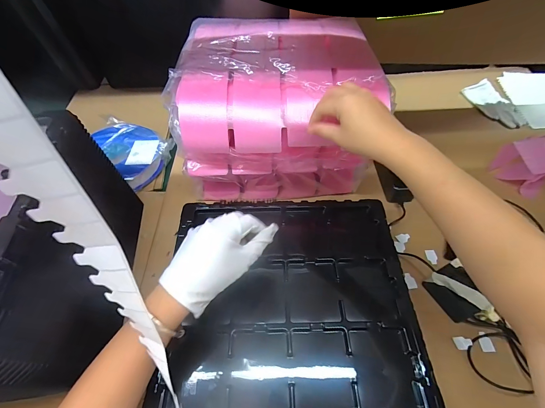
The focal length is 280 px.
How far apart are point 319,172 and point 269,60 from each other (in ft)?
0.781

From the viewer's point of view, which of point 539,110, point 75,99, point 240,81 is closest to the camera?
point 240,81

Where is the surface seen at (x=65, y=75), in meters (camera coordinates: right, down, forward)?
(-0.602, -0.374, 0.802)

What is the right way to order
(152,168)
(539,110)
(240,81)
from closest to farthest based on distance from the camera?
(240,81) < (152,168) < (539,110)

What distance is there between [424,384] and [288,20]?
63.5 cm

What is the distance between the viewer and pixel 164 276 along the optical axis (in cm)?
32.6

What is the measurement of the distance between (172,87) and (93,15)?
49.7 centimetres

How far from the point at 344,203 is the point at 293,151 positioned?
0.465 ft

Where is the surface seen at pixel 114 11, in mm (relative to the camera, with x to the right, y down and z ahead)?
(-400, -489, 701)

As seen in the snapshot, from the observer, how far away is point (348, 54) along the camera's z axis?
46.1 centimetres

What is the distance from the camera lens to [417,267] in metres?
0.499

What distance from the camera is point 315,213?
61.5 centimetres

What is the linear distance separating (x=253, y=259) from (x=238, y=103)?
0.235 metres

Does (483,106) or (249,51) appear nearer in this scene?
(249,51)

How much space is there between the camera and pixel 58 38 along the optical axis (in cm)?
73.7

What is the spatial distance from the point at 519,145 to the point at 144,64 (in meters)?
0.947

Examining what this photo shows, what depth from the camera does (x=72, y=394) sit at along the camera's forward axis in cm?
28.8

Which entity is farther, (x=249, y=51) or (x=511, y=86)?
(x=511, y=86)

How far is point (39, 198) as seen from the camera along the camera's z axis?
0.435 feet

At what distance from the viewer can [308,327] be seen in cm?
40.0

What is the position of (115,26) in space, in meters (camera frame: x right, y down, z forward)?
(-0.412, -0.468, 0.727)

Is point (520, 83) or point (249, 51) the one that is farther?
point (520, 83)

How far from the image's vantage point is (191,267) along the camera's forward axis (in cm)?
31.6
